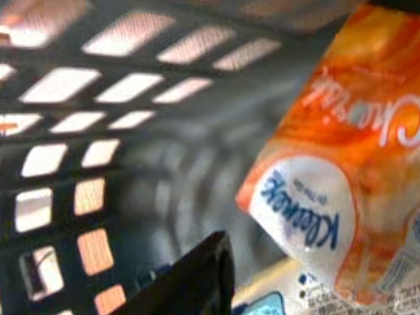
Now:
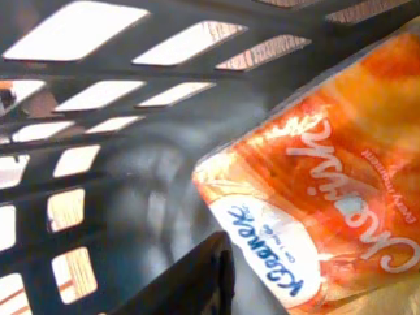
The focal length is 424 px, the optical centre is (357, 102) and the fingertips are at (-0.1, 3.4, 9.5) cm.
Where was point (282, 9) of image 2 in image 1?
[259, 22]
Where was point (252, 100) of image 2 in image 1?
[239, 97]
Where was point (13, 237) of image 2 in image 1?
[49, 218]
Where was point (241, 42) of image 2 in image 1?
[231, 44]
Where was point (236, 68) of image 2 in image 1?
[226, 68]
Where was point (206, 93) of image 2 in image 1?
[203, 92]
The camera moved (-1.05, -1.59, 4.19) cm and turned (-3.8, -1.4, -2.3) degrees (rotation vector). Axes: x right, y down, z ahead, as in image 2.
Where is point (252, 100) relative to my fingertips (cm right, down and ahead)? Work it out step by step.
Match in image 1: (239, 97)
Lens distortion: small
With the camera's turn undone = (239, 97) rotated by (3.8, 1.4, 2.3) degrees = (251, 64)
Shift in y = 64 - 100 = -36 px
Pixels from centre = 64 - 102 = -38 px
Depth = (focal length * move down - pixels from centre * move ahead) / shift = (424 * (-1.59) - (-38) * 4.19) / (-36) = (-674.16 - (-159.22)) / (-36) = -514.94 / (-36) = 14.3 cm
Right of the camera = (x - centre x) * depth / focal length = (252 - 357) * 14.3 / 424 = -3.5 cm
Down from the camera = (y - centre y) * depth / focal length = (100 - 102) * 14.3 / 424 = -0.1 cm
Offset = (right, down, depth) - fingertips = (-3.5, -0.1, 14.3) - (-0.1, 3.4, 9.5) = (-3.4, -3.5, 4.8) cm
Would closing now pinch that exact spot? no
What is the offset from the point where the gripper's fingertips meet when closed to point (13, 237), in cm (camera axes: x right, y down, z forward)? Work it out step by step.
Match in image 1: (49, 218)
Lens distortion: small
With the camera's turn undone = (49, 218) rotated by (3.8, 1.4, 2.3) degrees = (65, 175)
Shift in y = 175 - 237 = -62 px
Pixels from centre = 175 - 102 = 73 px
Depth = (focal length * move down - pixels from centre * move ahead) / shift = (424 * (-1.59) - 73 * 4.19) / (-62) = (-674.16 - 305.87) / (-62) = -980.03 / (-62) = 15.8 cm
Right of the camera: about -13.0 cm
Down from the camera: about 5.1 cm
Offset = (right, down, depth) - fingertips = (-13.0, 5.1, 15.8) - (-0.1, 3.4, 9.5) = (-12.9, 1.7, 6.3) cm
Would closing now pinch that exact spot? no
